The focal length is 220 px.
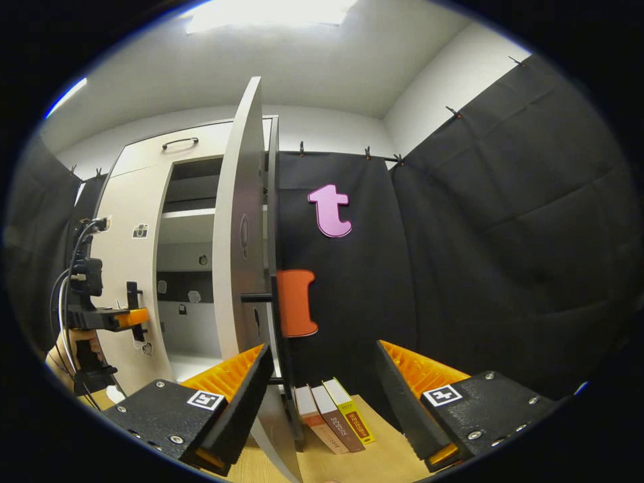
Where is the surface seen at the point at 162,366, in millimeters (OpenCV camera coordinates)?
(-343, 302, 287)

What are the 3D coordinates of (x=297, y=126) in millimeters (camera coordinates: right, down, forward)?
(-255, -1385, 1969)

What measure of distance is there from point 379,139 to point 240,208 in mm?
2482

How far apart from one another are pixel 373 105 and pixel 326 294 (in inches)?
101.84

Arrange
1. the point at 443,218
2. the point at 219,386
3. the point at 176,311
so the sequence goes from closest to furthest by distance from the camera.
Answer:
the point at 219,386, the point at 176,311, the point at 443,218

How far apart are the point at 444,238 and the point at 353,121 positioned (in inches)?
83.42

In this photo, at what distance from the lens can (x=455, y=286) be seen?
0.80m

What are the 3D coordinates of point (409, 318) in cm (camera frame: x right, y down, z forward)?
(44.5, 44.2, 96.0)

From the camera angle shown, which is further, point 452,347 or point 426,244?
point 426,244

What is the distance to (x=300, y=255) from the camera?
38.27 inches

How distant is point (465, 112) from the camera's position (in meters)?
0.69

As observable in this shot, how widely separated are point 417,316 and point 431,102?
2.03 metres

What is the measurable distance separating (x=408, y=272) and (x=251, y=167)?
3.308ft

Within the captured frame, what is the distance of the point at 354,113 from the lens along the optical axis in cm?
228.2

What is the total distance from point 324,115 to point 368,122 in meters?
0.57

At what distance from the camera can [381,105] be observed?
2.13 metres

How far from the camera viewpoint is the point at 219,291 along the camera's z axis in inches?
6.11

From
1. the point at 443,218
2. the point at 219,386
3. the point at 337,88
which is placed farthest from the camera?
the point at 337,88

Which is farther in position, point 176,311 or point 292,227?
point 292,227

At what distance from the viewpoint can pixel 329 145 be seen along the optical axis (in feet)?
6.45

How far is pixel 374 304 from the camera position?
96.1 centimetres

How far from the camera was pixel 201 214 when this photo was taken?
0.46 m
